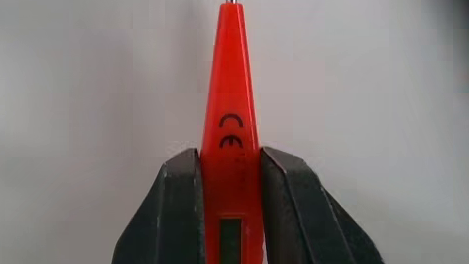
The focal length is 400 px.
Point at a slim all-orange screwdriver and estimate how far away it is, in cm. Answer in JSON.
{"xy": [229, 162], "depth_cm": 9.0}
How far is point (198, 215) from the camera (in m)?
0.069
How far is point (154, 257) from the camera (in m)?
0.064
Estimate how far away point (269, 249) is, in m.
0.082
